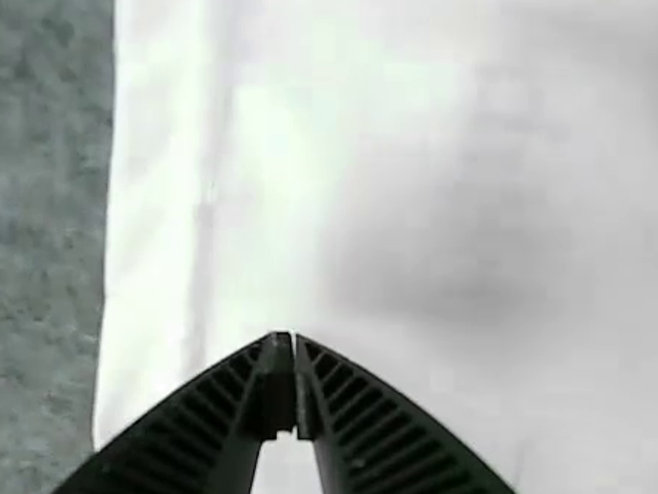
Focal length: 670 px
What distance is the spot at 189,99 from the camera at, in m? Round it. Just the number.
0.12
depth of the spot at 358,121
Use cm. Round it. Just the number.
13
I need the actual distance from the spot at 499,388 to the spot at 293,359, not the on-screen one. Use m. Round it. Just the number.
0.06
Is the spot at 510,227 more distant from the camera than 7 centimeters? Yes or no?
yes
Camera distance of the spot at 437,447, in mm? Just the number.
95
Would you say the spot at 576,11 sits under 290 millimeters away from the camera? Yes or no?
yes
